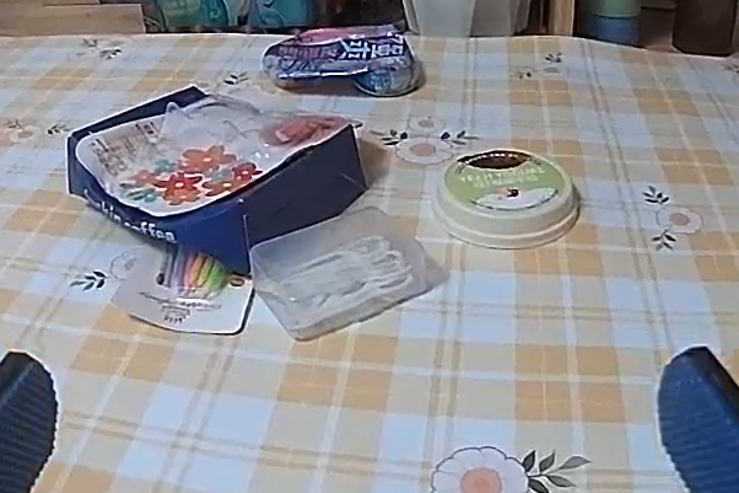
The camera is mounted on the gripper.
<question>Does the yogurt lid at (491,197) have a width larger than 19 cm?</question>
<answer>No.</answer>
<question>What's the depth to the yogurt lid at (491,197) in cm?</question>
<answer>About 43.1 cm.</answer>
